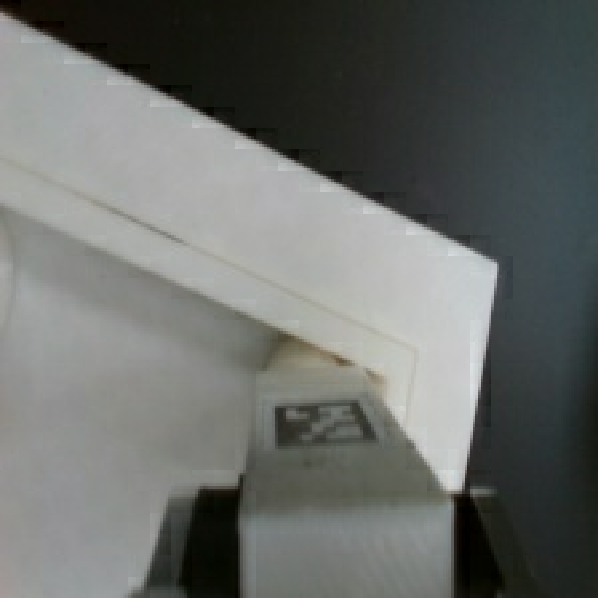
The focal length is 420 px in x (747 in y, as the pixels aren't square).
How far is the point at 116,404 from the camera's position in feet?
0.47

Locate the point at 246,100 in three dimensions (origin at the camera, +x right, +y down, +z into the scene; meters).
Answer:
(-0.019, -0.036, 0.141)

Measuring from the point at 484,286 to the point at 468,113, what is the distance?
0.04 metres

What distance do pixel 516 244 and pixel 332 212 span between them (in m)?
0.08

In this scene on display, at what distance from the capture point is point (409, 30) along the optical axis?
0.474ft

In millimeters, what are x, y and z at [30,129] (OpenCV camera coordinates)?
(-69, -24, 108)

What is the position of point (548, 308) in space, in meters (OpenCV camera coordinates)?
(0.090, 0.003, 0.156)

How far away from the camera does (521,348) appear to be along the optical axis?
0.512 feet

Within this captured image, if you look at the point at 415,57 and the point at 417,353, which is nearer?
the point at 417,353

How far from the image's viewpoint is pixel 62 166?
4.29 inches

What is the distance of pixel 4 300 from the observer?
0.14 metres

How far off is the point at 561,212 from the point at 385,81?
7.1cm

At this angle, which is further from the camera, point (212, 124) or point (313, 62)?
point (313, 62)

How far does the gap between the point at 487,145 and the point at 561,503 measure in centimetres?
8.3

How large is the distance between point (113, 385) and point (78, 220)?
42 mm

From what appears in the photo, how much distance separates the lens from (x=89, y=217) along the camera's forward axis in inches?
4.35

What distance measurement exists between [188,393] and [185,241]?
4.1 centimetres

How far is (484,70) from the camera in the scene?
148 millimetres

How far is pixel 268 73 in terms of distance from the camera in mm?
141

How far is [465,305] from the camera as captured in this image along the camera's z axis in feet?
0.40
